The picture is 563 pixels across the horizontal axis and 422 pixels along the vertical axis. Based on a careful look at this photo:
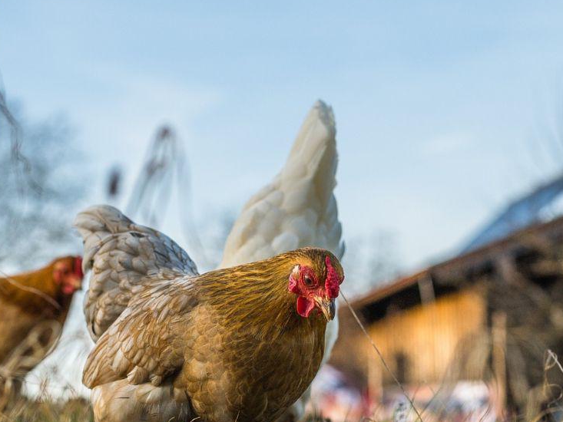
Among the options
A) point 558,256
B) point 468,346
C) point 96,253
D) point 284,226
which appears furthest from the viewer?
point 558,256

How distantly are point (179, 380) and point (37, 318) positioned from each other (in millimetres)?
2491

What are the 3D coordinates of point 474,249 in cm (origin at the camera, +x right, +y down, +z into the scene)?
(325, 66, 1254)

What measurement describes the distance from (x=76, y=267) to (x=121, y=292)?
1601mm

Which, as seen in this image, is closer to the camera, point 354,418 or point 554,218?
point 354,418

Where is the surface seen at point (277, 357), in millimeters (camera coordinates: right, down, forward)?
(-13, 499, 2503)

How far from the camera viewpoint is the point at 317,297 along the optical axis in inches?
97.4

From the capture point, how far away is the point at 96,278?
3.53 meters

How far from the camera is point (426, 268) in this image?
485 inches

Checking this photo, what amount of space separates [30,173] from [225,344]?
1.12m

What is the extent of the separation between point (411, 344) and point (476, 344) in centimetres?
1061

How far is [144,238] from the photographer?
3677 mm

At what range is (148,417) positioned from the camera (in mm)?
2619

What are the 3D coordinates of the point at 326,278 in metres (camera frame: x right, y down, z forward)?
(0.15, 0.23, 2.49)

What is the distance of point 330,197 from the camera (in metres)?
4.47

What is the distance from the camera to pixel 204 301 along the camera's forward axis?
271 cm

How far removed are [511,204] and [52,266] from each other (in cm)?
1215

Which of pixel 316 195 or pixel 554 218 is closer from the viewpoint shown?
pixel 316 195

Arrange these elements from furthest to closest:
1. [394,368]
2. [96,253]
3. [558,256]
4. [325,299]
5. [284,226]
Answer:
[394,368]
[558,256]
[284,226]
[96,253]
[325,299]

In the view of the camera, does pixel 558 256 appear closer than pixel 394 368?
Yes

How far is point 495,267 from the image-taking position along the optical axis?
42.6 feet

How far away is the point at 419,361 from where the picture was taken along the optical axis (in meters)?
14.8

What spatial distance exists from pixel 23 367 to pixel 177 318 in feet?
7.42
